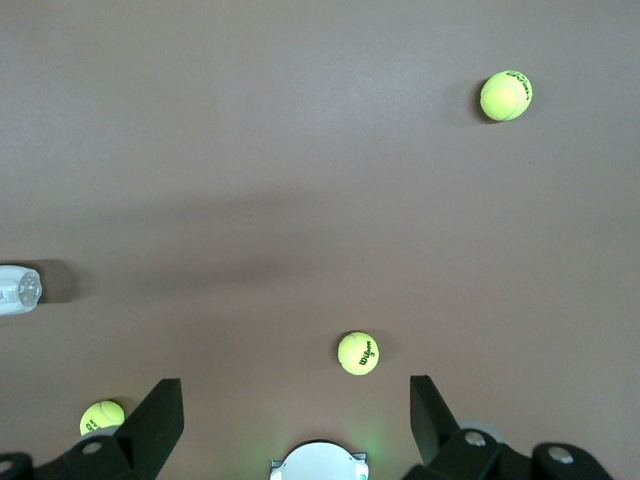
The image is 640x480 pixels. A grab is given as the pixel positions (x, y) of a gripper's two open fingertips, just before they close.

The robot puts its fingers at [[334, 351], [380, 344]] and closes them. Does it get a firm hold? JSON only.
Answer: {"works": true}

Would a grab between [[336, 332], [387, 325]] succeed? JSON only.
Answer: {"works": false, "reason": "misses"}

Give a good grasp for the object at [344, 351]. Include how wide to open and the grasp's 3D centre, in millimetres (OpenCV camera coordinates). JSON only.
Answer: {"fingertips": [[332, 354], [382, 345]], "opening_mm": 85, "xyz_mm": [59, 184, 654]}

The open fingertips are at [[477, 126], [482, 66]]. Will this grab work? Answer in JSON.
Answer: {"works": false, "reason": "slips"}

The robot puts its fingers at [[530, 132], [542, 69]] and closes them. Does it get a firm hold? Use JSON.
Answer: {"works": false, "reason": "misses"}

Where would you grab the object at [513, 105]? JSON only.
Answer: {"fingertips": [[500, 65], [503, 127]]}

